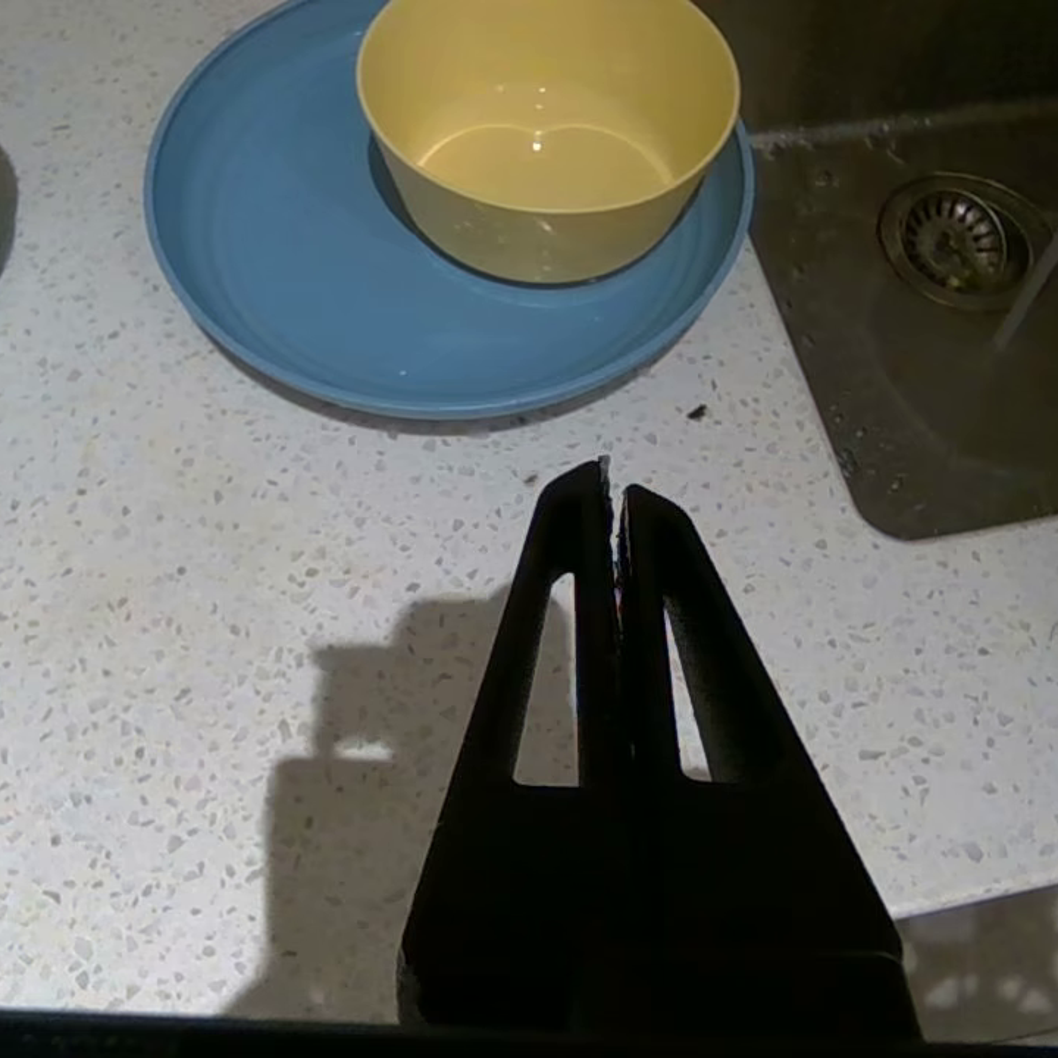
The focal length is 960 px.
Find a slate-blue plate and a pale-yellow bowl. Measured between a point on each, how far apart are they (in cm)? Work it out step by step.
Slate-blue plate: pixel (316, 288), depth ≈ 31.5 cm
Pale-yellow bowl: pixel (551, 105), depth ≈ 34.8 cm
Difference in the image plane ≈ 11.0 cm
Depth difference = 34.8 - 31.5 = 3.3 cm
Distance = sqrt(difference in the image plane^2 + depth difference^2) = sqrt(11.0^2 + 3.3^2) = 11.5 cm
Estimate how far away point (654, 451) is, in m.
0.301
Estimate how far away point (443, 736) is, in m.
0.261
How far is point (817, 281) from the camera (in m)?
0.608
